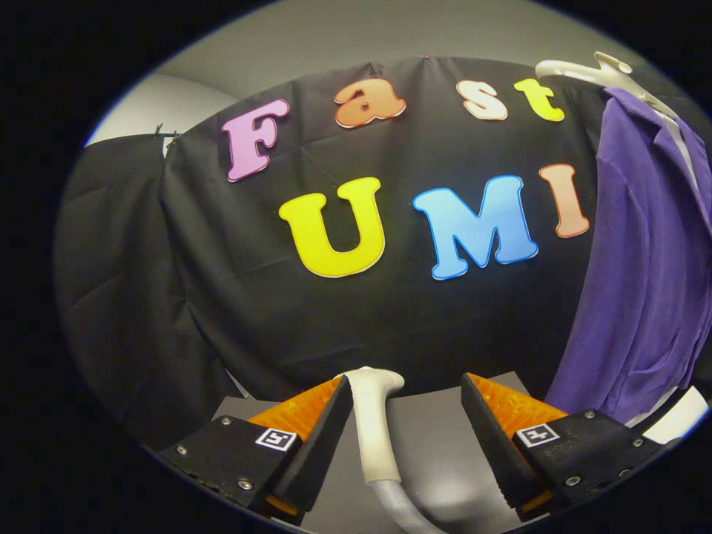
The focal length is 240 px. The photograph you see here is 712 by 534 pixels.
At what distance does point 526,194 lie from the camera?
23.20 inches

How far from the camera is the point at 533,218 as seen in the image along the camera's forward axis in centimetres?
59.9

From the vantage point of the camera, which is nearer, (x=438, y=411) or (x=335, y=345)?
(x=438, y=411)

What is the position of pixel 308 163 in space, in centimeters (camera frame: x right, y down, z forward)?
(-16.1, -36.3, 68.2)

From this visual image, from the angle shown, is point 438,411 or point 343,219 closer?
point 438,411

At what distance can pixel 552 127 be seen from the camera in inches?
20.01

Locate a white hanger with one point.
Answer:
(588, 72)

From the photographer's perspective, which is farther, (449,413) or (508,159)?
(508,159)

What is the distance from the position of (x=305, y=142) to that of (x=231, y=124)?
0.339 metres

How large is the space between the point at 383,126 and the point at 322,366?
3.014 feet

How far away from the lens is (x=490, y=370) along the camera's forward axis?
0.724 m

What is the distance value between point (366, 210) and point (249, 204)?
0.372m

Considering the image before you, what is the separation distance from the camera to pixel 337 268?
2.432 feet

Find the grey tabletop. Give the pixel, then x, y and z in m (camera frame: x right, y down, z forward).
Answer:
(434, 445), at (0.078, 0.240, 0.199)

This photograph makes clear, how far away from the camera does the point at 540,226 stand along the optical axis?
23.59 inches

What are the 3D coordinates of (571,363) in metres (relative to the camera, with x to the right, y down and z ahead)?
(0.261, 0.140, 0.189)

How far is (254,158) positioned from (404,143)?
0.477 meters

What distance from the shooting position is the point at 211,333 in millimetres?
734

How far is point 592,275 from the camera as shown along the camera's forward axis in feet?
0.538
